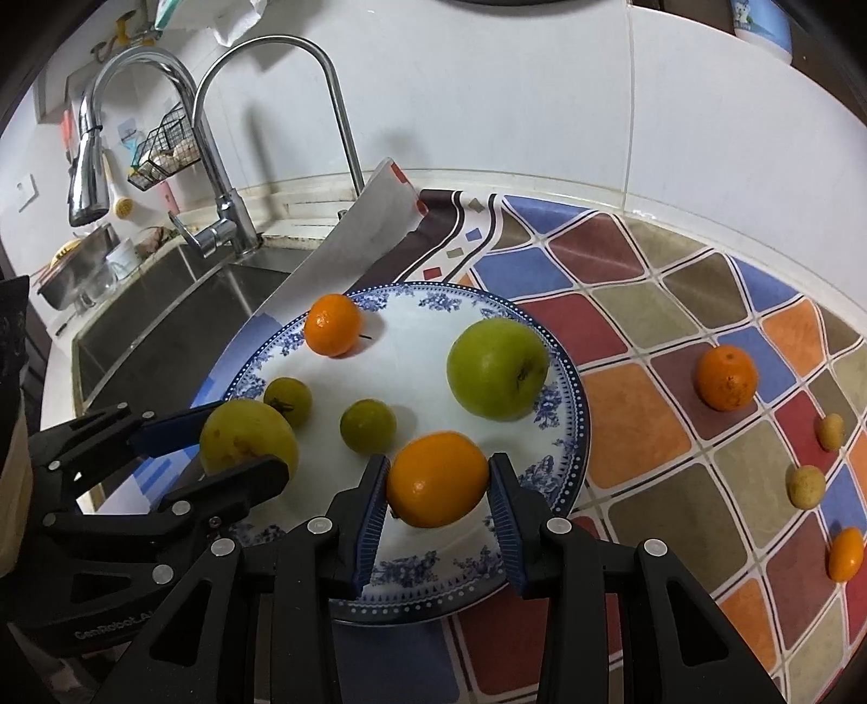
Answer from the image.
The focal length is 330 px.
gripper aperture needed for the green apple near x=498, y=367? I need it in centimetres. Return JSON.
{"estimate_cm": 4.8}
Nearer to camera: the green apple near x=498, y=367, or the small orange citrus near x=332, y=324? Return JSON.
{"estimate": "green apple"}
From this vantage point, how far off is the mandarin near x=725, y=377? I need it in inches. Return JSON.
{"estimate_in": 5.4}
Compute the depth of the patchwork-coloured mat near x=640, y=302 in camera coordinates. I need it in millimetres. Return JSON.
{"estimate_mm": 223}
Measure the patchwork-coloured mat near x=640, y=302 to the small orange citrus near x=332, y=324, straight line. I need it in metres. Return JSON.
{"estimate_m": 0.226}
